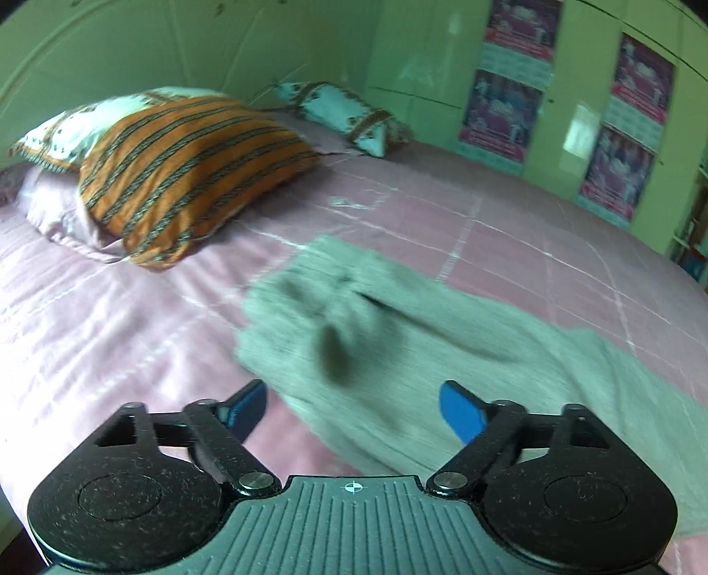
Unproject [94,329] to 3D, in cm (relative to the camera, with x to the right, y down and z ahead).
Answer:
(-20.2, 1.8, 20.4)

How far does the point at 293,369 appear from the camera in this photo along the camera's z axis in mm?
176

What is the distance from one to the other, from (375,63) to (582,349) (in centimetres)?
190.7

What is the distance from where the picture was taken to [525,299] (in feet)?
1.207

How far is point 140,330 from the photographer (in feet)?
0.703

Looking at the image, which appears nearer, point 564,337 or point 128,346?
point 128,346

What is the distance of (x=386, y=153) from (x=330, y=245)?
0.675 m

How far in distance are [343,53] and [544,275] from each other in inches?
55.75

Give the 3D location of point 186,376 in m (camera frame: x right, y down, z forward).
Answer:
(-0.105, 0.045, 0.191)

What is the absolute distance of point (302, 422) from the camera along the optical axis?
0.607 feet

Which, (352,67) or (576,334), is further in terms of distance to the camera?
(352,67)

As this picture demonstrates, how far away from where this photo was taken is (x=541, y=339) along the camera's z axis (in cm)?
29.0

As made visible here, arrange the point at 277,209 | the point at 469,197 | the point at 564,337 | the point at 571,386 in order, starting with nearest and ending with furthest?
1. the point at 571,386
2. the point at 564,337
3. the point at 277,209
4. the point at 469,197

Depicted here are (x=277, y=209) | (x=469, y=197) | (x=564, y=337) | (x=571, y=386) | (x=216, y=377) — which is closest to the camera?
(x=216, y=377)

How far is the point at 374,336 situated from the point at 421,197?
43.4 cm

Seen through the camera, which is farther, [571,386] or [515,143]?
[515,143]

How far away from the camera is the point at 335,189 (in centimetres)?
53.2

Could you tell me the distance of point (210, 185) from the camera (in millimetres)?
333

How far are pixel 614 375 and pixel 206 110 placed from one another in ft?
1.896

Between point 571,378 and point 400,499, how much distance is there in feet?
0.888

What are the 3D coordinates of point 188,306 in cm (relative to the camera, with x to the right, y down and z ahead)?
(-13.2, 0.0, 24.6)

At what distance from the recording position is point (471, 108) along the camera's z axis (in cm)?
149.9

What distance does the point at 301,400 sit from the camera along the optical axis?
0.599 ft
